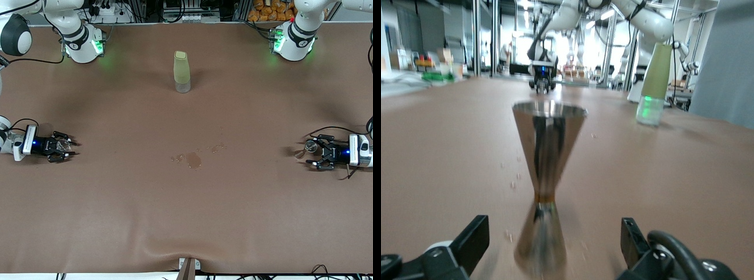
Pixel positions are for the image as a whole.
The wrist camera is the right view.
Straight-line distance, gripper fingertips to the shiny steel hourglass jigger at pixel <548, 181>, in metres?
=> about 0.042 m
